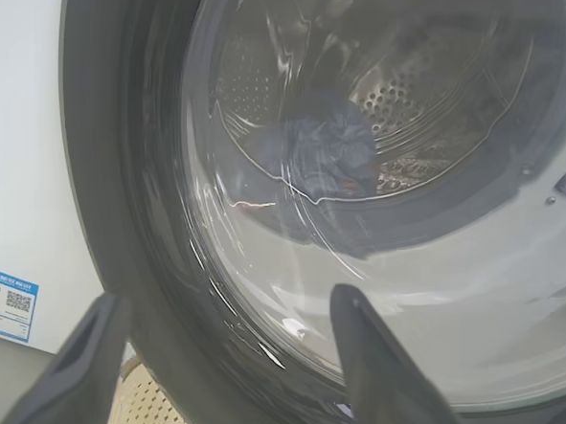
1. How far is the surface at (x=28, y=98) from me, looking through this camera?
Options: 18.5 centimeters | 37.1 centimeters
37.1 centimeters
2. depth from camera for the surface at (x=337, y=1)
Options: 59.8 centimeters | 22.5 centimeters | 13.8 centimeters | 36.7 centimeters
36.7 centimeters
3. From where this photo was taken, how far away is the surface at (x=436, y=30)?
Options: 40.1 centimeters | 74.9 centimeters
40.1 centimeters
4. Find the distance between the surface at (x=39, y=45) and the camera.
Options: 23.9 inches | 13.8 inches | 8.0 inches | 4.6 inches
13.8 inches
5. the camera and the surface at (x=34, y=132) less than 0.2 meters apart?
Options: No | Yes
No
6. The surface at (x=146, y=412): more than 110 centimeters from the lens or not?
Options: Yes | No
No
